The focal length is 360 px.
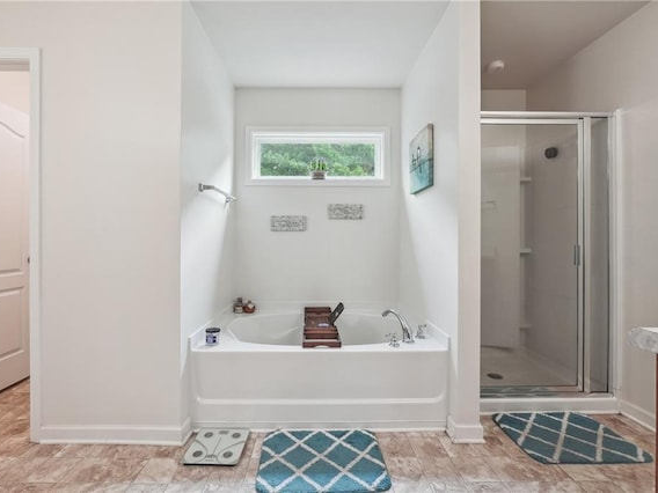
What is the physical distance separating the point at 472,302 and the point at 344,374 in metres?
0.80

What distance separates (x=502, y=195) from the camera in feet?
8.20

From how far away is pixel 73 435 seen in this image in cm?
184

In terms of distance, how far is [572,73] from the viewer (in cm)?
270

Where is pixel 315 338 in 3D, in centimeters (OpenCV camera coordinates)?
(-8, 56, 220)

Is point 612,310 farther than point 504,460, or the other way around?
point 612,310

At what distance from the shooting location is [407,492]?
1.52 meters

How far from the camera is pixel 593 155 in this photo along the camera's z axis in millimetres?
2401

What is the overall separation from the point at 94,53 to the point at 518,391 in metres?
3.12

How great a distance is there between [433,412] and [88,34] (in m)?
2.74

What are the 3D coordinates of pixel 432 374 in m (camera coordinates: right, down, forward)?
(0.58, 0.72, 2.07)

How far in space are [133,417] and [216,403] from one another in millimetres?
413

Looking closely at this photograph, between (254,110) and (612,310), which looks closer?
(612,310)

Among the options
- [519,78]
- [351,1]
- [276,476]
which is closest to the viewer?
[276,476]

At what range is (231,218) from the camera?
115 inches

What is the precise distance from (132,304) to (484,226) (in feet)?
7.21

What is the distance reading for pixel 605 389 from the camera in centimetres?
235

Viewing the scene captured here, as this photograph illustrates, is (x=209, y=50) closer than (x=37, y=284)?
No

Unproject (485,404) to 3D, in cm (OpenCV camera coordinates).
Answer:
(95, 96, 225)

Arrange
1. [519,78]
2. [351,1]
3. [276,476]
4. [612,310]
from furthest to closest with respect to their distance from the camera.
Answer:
[519,78] > [612,310] > [351,1] > [276,476]

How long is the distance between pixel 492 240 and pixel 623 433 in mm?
1258

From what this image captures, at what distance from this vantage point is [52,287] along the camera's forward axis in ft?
6.01

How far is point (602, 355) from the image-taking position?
2.39 metres
